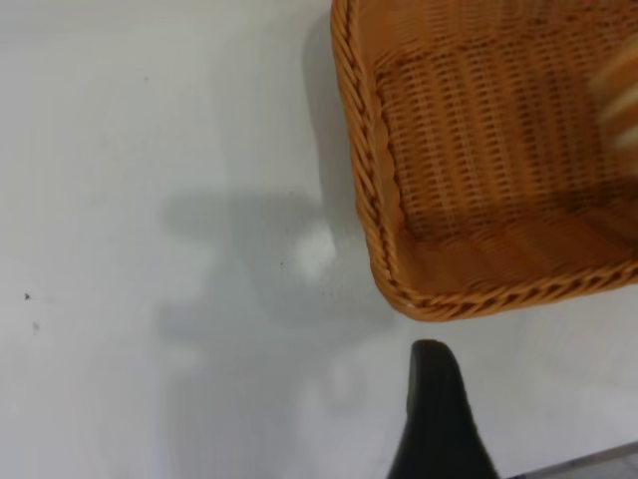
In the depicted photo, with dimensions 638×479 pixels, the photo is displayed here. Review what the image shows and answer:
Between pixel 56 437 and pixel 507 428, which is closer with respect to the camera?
pixel 56 437

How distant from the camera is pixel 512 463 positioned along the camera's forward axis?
0.436 m

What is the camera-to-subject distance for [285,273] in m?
0.417

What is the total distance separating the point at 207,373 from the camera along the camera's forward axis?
0.413 m

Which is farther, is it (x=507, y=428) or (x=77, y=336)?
(x=507, y=428)

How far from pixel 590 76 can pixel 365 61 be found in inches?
6.13

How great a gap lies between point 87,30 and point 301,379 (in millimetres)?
270

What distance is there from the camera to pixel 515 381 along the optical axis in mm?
434

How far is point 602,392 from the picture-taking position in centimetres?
44.1

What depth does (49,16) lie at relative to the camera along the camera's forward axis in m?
0.396

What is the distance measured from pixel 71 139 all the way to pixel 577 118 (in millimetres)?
337

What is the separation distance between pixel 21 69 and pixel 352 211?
23.3 centimetres

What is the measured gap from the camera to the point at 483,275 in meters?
0.352

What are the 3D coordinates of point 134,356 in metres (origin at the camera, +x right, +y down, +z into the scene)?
(-0.127, 0.073, 0.408)

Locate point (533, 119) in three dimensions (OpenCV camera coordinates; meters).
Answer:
(0.141, -0.086, 0.416)

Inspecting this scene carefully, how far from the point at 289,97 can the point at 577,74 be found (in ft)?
0.641

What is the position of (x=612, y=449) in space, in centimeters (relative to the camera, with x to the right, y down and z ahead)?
(20.6, 14.6, 44.4)

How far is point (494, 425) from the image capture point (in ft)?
1.422

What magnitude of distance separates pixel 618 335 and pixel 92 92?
399 millimetres

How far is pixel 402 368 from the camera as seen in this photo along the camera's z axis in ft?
1.398
